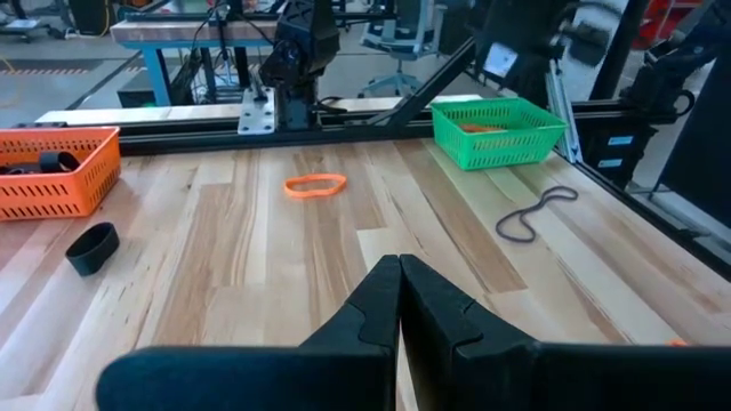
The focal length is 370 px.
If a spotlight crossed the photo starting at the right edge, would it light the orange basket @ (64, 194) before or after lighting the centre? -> after
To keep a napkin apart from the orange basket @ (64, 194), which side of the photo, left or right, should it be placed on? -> right
